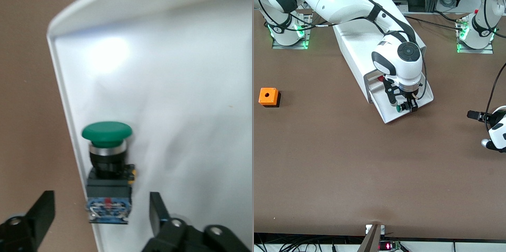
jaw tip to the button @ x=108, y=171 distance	51 mm
